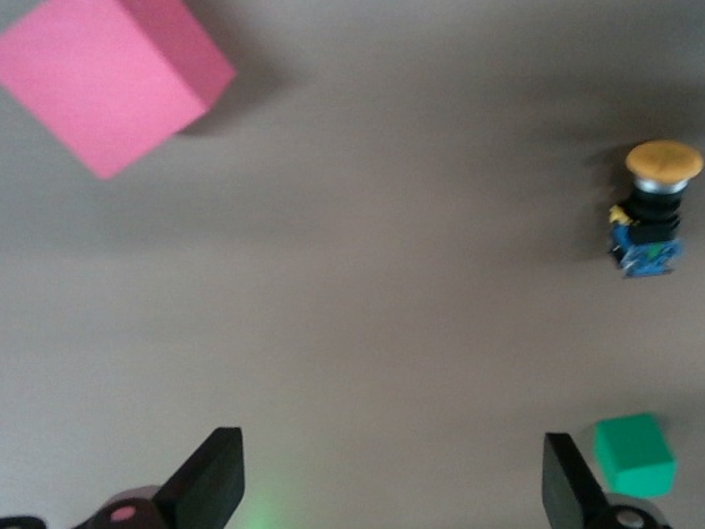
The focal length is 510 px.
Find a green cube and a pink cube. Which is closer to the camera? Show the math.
Green cube: pixel (635, 454), depth ≈ 42.3 cm
Pink cube: pixel (113, 63), depth ≈ 19.5 cm
Compare the depths: 19.5 < 42.3
Closer to the camera: pink cube
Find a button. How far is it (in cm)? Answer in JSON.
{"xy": [655, 209], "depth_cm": 29.4}
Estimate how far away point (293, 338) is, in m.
0.363
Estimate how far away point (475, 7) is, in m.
0.249
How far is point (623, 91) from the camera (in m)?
0.281
